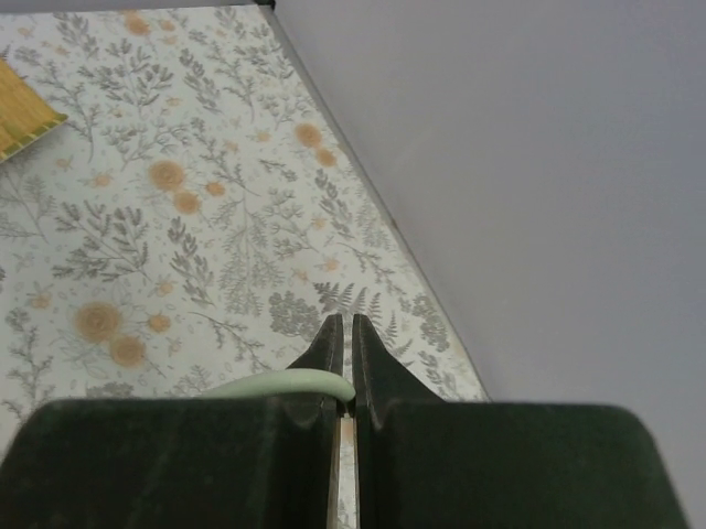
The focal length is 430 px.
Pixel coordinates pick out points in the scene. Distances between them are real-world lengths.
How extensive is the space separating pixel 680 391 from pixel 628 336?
2.50 inches

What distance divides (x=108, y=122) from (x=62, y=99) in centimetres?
5.2

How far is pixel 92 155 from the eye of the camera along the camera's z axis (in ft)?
1.546

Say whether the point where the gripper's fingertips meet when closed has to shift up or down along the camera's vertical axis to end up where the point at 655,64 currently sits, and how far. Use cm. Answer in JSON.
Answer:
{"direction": "up", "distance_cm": 17.9}

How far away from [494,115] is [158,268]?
1.283ft

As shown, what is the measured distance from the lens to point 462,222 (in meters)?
0.537

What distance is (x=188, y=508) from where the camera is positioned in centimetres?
2.9

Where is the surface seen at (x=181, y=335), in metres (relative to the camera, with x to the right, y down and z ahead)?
(-0.176, 0.068, 0.442)

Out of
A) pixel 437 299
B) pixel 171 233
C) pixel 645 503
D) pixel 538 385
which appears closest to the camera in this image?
pixel 645 503

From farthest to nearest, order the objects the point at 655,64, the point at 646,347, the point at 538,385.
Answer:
the point at 538,385 > the point at 646,347 > the point at 655,64

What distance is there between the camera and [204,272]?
47.6cm

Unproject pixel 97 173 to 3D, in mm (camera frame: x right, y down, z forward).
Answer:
(-278, -104, 466)

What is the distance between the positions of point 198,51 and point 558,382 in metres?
0.626

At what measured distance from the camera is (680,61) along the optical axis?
0.322 metres

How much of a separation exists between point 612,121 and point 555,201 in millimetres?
89

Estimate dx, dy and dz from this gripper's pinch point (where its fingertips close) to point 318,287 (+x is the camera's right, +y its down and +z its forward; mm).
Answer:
(-41, 2, 378)

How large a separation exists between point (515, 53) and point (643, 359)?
323mm

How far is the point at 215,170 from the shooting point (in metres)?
0.526

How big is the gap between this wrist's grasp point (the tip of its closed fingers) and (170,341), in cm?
34.5

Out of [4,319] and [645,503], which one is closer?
[645,503]

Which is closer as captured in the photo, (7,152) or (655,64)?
(655,64)

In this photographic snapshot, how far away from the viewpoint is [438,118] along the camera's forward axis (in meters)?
0.514

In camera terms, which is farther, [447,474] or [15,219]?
[15,219]

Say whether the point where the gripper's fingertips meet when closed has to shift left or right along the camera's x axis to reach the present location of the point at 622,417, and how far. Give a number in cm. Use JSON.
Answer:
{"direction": "right", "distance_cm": 2.2}

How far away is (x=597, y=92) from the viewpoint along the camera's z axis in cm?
37.2

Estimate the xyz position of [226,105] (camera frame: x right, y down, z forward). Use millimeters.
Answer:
(-167, -216, 568)

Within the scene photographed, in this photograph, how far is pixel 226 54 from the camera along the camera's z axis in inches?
23.55
